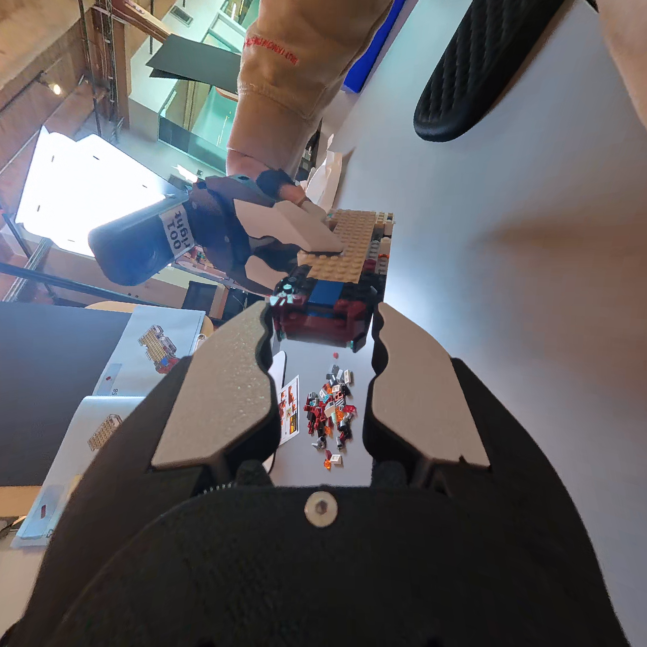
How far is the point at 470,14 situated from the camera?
0.967 ft

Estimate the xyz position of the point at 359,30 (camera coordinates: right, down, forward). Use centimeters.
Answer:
(3.0, -24.5, 22.7)

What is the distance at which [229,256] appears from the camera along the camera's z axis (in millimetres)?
241

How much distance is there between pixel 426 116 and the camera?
315mm

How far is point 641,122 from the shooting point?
157 mm

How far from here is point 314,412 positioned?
378mm

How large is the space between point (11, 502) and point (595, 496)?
566 mm

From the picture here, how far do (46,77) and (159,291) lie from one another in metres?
3.064

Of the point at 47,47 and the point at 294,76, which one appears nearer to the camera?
the point at 294,76

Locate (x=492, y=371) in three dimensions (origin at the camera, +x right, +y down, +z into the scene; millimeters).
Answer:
(119, 34, 190)

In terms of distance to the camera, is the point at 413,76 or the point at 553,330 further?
the point at 413,76

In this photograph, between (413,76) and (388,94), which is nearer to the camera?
(413,76)

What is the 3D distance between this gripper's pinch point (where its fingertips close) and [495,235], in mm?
169

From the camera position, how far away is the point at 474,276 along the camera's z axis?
223mm

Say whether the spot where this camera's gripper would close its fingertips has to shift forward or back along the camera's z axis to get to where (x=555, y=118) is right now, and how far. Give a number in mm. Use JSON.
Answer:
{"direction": "forward", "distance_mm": 57}

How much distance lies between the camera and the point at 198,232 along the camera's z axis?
0.821 ft

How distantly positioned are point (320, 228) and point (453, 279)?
13.3 centimetres

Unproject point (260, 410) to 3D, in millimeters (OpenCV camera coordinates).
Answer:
(-17, 23, 73)

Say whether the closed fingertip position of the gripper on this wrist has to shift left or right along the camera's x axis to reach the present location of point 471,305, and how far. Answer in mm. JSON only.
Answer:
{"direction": "right", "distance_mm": 120}

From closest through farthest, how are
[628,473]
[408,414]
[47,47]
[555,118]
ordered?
[408,414] → [628,473] → [555,118] → [47,47]

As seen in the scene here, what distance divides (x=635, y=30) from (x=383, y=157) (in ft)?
0.991

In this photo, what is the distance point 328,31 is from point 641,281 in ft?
0.921

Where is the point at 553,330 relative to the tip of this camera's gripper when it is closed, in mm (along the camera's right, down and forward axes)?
(141, 13, 22)

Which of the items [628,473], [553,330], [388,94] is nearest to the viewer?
[628,473]

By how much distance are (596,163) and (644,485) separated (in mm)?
182

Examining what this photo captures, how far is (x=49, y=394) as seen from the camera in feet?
1.327

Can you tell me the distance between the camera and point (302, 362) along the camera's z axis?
0.471 metres
